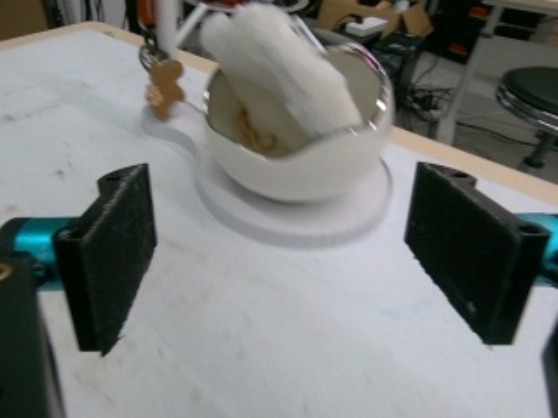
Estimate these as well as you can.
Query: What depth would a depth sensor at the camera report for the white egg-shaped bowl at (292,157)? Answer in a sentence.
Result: In this image, the depth of the white egg-shaped bowl at (292,157) is roughly 0.231 metres.
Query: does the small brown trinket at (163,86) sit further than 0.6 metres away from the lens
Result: No
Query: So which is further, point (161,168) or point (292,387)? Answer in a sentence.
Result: Of the two, point (161,168) and point (292,387), the farther is point (161,168).
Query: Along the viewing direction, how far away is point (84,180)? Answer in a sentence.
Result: The distance between the lens and point (84,180) is 0.306 metres.
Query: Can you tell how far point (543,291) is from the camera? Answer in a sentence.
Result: The estimated depth of point (543,291) from the camera is 0.273 metres.
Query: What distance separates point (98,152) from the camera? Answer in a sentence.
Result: In camera coordinates, point (98,152) has a depth of 0.337 metres.
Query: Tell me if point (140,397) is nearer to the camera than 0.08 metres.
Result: No
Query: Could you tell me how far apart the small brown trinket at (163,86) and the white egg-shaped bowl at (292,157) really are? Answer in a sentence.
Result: Measured in 3D, the distance from the small brown trinket at (163,86) to the white egg-shaped bowl at (292,157) is 0.185 metres.
